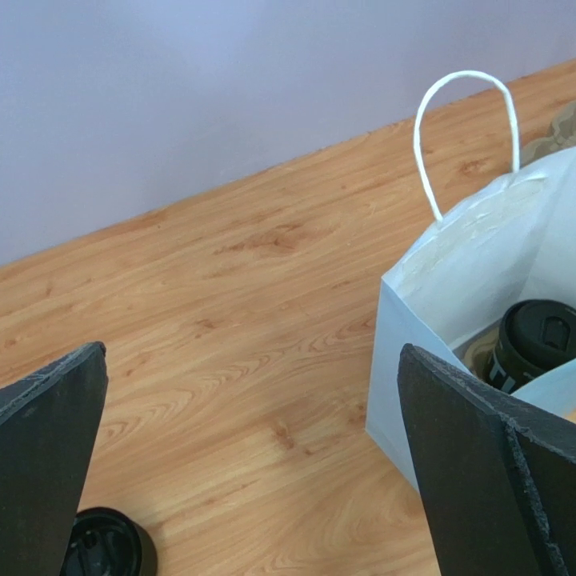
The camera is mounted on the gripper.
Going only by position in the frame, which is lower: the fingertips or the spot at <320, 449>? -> In the frame, the spot at <320, 449> appears lower than the fingertips.
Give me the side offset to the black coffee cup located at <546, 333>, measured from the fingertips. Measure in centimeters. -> 27.0 cm right, more or less.
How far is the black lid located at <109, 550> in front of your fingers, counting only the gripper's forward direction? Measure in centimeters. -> 4.2 cm in the pointing direction.
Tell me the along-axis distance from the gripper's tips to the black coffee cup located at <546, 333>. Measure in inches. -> About 7.8 in.
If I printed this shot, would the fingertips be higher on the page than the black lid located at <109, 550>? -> Yes.
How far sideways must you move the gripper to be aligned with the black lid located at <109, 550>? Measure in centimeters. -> Best guess: 13.4 cm left.
